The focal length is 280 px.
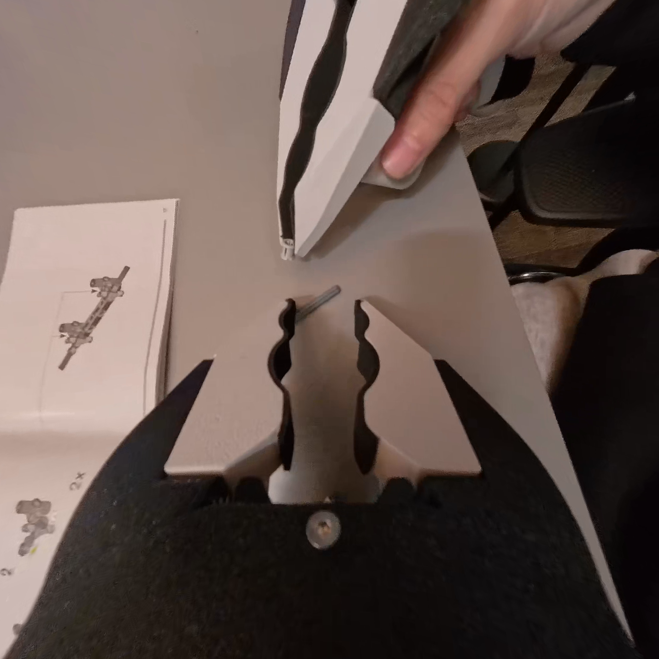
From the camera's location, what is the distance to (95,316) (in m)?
0.159

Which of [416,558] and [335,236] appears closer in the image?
[416,558]

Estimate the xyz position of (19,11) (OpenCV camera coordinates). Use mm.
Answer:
(-222, -227, 203)

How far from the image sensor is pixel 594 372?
0.165m

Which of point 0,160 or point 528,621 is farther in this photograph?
point 0,160

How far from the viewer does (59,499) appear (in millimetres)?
132

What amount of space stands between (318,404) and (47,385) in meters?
0.148

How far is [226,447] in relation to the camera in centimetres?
6.7

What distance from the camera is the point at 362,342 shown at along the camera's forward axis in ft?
0.344

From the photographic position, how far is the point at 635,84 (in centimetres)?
16.4

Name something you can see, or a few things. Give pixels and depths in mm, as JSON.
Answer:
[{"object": "worktop", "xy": [134, 104], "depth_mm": 184}]

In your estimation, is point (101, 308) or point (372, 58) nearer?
point (372, 58)

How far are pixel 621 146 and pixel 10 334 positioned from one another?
15.43 inches

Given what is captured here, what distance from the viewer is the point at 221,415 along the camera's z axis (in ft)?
0.246

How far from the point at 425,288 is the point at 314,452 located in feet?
0.338

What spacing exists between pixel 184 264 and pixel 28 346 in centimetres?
9.7

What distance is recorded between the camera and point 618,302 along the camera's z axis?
0.550 ft

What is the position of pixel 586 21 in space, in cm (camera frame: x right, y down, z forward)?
(10.7, -12.9, 12.2)
